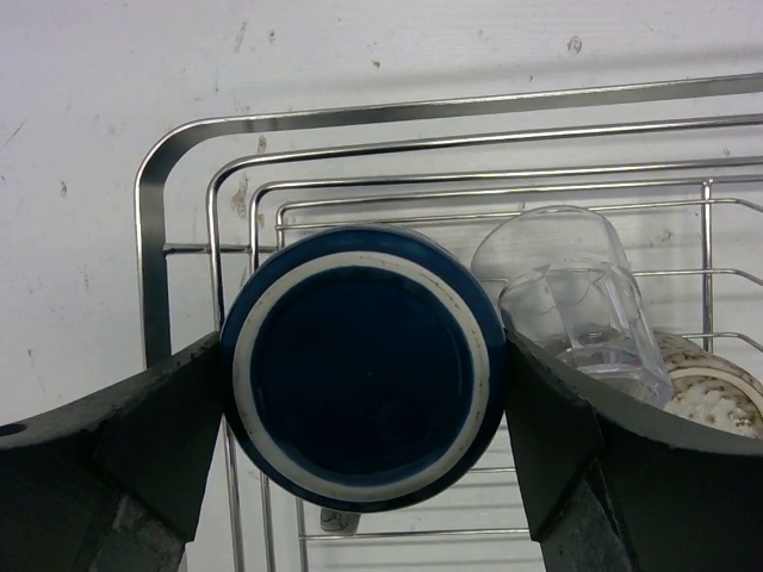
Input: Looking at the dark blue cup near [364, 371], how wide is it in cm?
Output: Approx. 8.0 cm.
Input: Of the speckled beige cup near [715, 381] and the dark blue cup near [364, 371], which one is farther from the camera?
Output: The speckled beige cup.
